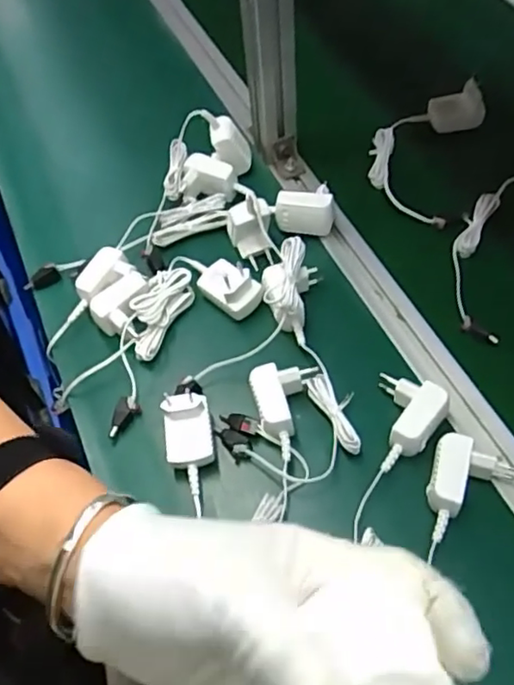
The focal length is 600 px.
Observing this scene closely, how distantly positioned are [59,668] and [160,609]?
0.765 feet

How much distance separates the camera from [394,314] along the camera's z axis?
0.594 m

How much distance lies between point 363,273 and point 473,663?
468 millimetres

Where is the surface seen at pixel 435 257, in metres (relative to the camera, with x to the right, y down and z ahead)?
(0.185, -0.088, 0.623)

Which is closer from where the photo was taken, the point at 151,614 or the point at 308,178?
the point at 151,614

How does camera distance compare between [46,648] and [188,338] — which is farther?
[188,338]

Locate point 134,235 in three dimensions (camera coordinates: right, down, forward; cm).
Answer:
(-13.2, -11.5, 65.1)

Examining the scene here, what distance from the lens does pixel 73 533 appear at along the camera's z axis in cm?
23.2

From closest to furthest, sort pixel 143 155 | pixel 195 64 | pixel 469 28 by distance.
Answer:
1. pixel 195 64
2. pixel 143 155
3. pixel 469 28

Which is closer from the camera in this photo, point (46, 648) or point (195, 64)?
point (46, 648)

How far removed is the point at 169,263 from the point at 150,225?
61 mm

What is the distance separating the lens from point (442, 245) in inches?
24.66

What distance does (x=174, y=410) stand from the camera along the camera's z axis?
0.505 m

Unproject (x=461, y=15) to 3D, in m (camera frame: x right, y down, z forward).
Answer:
(0.435, -0.695, 1.283)

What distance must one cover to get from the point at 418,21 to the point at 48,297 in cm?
113.6

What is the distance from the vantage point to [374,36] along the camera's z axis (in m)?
1.439

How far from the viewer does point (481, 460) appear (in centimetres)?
46.5

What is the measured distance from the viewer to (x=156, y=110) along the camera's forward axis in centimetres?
104.0

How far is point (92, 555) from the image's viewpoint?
21.3cm

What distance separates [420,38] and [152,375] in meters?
1.210

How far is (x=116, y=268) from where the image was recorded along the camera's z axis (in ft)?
1.954

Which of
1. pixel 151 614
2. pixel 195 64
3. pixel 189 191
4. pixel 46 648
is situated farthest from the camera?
pixel 195 64

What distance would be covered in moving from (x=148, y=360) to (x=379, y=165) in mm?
349
